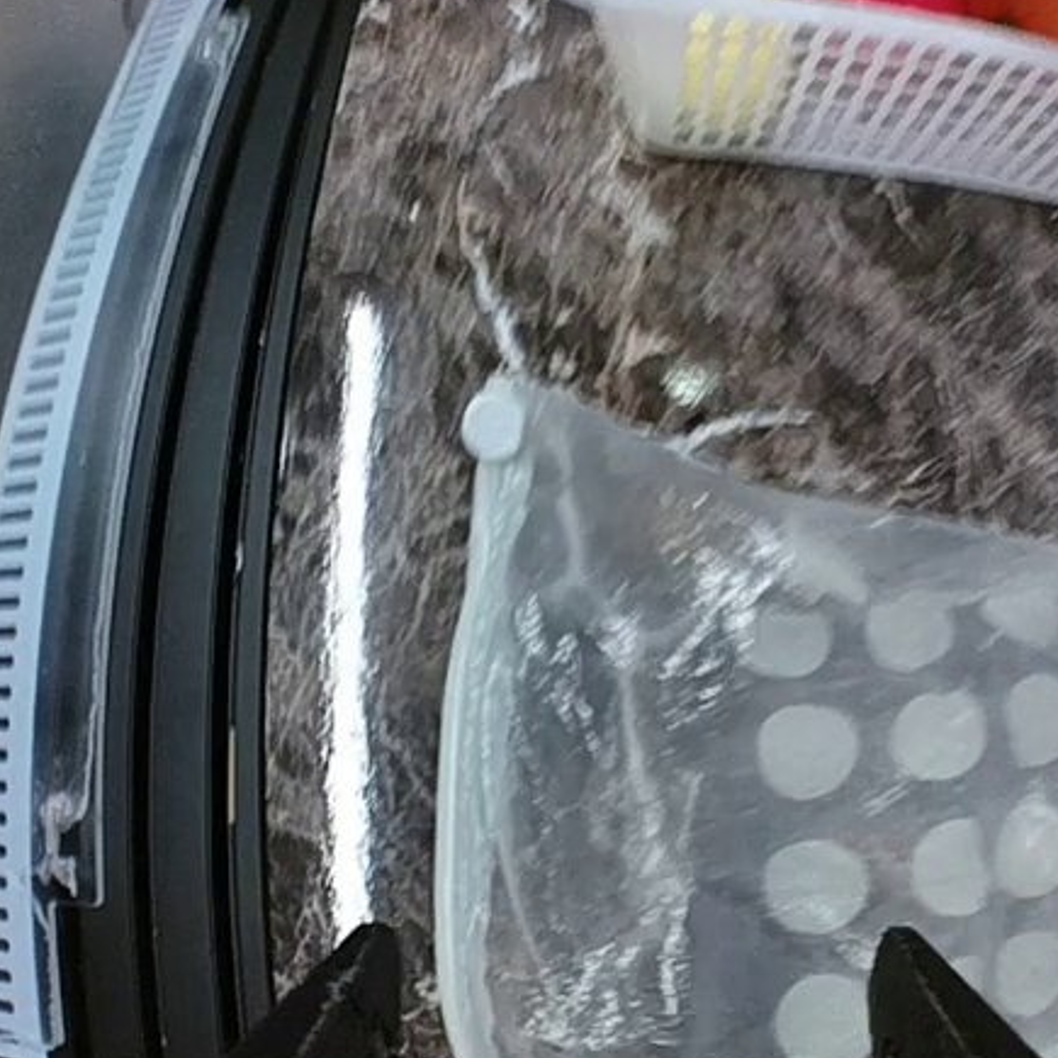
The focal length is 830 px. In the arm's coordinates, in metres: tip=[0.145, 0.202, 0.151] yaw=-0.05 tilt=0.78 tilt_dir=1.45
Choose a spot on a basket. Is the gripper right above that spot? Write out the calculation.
Basket: pixel (798, 79)
Going straight down, the gripper lands at: (604, 891)
Gap right in the image: about 0.059 m
Gap up in the image: about 0.240 m
Image right, in the arm's axes = (cos(yaw), sin(yaw)) = (cos(-0.05), sin(-0.05)) = (0.999, -0.050)
Image up, in the arm's axes = (-sin(yaw), cos(yaw)) = (0.050, 0.999)
Move = gap right * image right + gap up * image up = 0.059 * (0.999, -0.050) + 0.240 * (0.050, 0.999) = (0.071, 0.237) m
Goal = tip + move = (0.145, 0.202) + (0.071, 0.237) = (0.216, 0.439) m
Length of the move = sqrt(0.071^2 + 0.237^2) = 0.247 m
Lined up (within 0.02 m)? 0.247 >= 0.02, so no
